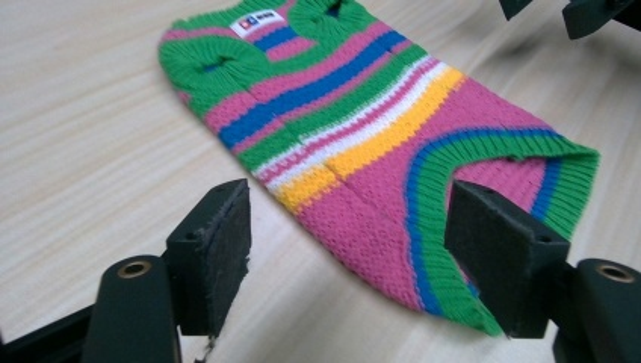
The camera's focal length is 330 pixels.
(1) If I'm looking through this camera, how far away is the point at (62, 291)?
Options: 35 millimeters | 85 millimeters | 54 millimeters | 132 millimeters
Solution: 132 millimeters
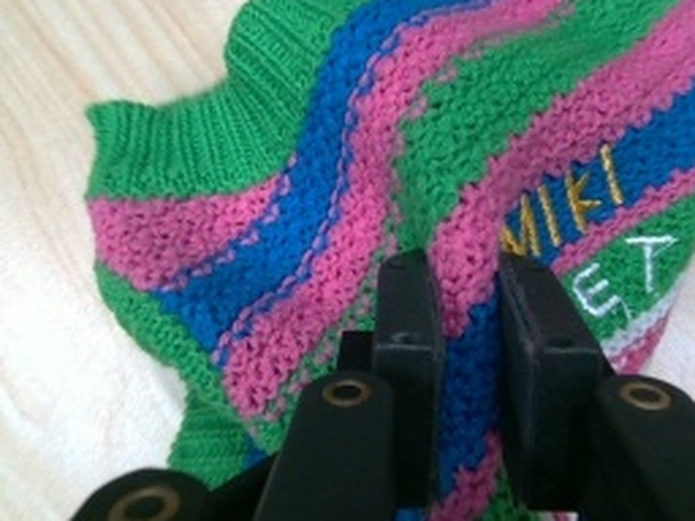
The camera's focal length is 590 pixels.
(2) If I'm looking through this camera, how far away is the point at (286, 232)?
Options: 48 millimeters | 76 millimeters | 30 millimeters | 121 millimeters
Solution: 121 millimeters
